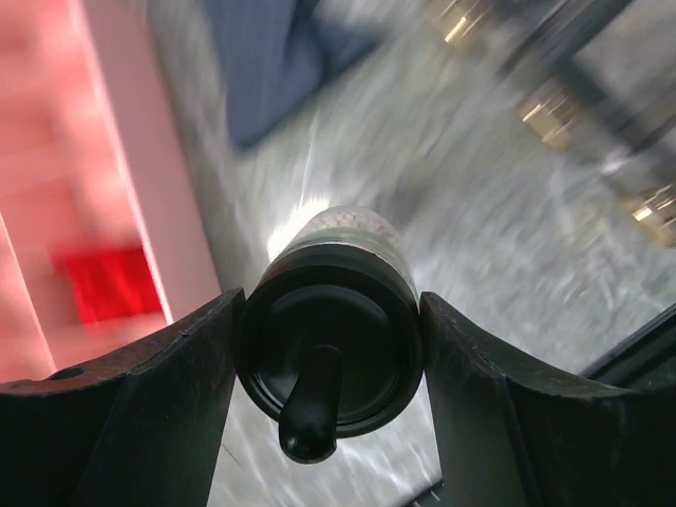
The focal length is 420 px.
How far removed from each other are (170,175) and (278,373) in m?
0.208

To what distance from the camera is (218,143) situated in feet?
1.032

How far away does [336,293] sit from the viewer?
125mm

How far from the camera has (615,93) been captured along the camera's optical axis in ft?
0.855

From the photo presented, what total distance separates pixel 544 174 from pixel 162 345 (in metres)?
0.263

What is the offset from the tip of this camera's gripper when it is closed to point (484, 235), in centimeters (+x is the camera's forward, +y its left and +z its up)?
(14.1, -10.2, 3.0)

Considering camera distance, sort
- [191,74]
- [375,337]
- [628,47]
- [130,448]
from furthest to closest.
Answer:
1. [191,74]
2. [628,47]
3. [375,337]
4. [130,448]

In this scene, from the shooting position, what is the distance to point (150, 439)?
0.080 metres

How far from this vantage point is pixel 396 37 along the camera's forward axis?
10.98 inches

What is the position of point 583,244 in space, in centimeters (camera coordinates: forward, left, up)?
(27.9, -16.1, 0.5)

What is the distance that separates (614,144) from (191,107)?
11.71 inches

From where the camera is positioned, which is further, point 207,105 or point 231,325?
point 207,105

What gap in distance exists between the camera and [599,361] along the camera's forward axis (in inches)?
11.43

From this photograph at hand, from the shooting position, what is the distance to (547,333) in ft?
0.963

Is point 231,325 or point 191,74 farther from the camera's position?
point 191,74

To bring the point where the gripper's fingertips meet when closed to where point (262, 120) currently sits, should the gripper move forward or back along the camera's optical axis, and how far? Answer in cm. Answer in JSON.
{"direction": "forward", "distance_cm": 13.1}

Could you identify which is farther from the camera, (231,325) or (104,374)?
(231,325)

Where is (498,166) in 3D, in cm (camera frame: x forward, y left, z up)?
(28.1, -10.3, 5.8)

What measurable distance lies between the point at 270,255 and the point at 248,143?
85mm

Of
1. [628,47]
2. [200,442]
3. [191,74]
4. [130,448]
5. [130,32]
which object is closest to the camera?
[130,448]

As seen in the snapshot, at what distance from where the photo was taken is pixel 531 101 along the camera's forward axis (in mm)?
270

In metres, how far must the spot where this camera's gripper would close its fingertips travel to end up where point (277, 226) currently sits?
0.179

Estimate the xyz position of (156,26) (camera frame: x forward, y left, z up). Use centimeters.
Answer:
(30.9, 14.2, 16.9)

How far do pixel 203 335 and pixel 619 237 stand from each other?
0.911ft

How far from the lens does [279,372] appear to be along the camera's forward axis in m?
0.131

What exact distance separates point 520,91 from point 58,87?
32.3cm

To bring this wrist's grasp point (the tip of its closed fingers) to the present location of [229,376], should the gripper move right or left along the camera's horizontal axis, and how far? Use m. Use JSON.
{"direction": "left", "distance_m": 0.031}
